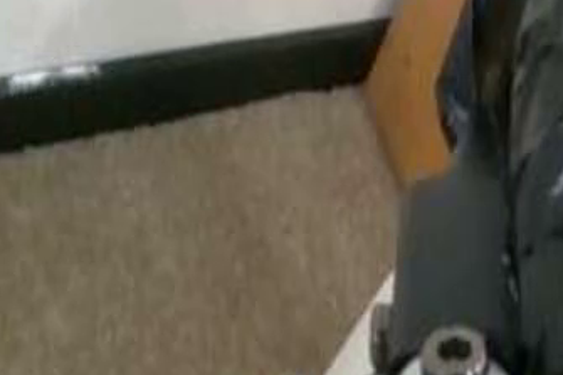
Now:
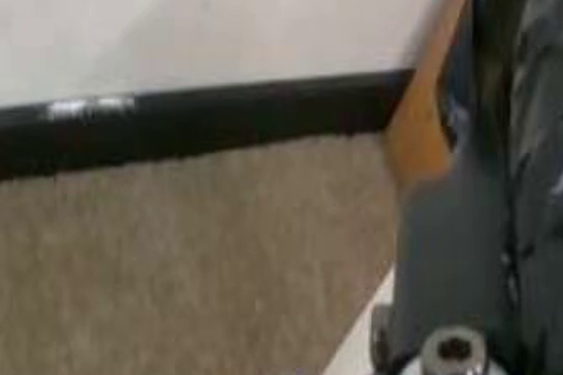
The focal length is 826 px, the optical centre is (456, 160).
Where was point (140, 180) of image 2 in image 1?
[110, 150]
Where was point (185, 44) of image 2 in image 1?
[148, 6]
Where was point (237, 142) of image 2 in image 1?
[211, 104]
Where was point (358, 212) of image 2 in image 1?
[339, 169]
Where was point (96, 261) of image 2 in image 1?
[68, 235]
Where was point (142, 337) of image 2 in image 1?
[118, 310]
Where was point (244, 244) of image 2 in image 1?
[221, 209]
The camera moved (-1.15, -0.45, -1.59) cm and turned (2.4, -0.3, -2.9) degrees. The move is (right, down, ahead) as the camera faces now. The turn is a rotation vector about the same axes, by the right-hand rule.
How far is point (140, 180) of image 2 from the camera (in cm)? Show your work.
Same point in image 1: (110, 150)
Lens distortion: small
With the camera's turn undone = (110, 150) rotated by (-2.4, 0.3, 2.9) degrees = (115, 167)
Parallax in x = 115 - 140 = -25 px
Pixels from centre = 115 - 456 = -341 px
Depth = (focal length * move right - pixels from centre * move ahead) / parallax = (826 * (-1.15) - (-341) * (-1.59)) / (-25) = (-949.9 - 542.19) / (-25) = -1492.09 / (-25) = 59.7 cm
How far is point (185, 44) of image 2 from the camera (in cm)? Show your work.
Same point in image 1: (148, 6)
Lens distortion: small, but non-square pixels can throw off triangulation
Depth by eye ~ 55.4 cm
